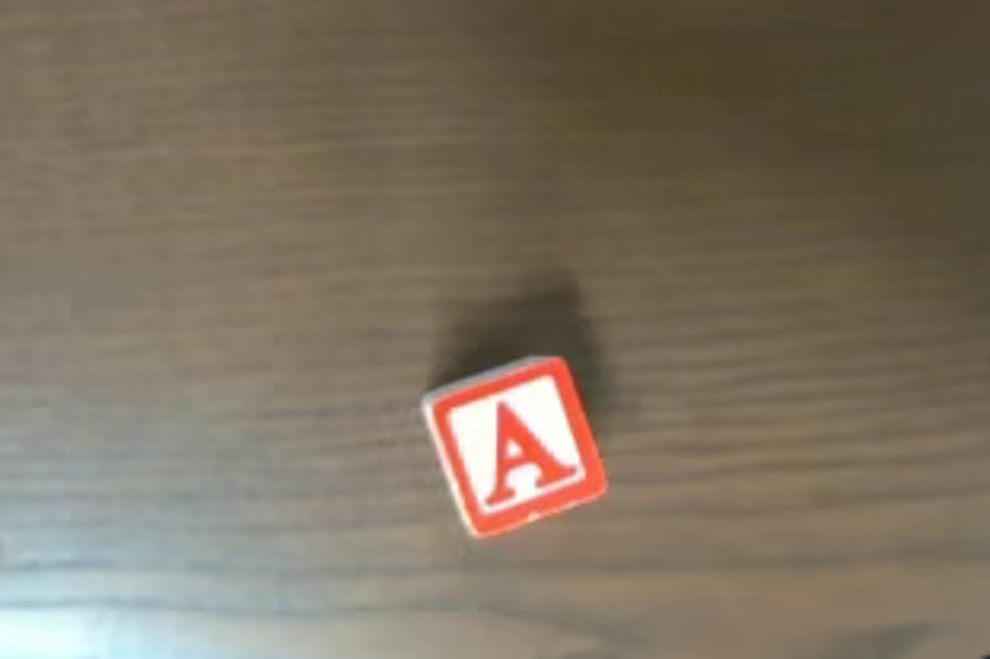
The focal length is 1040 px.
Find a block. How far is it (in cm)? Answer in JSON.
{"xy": [510, 428], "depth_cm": 21.0}
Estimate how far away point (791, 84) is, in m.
0.25
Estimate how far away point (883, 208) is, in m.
0.25
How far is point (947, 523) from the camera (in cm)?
25.1
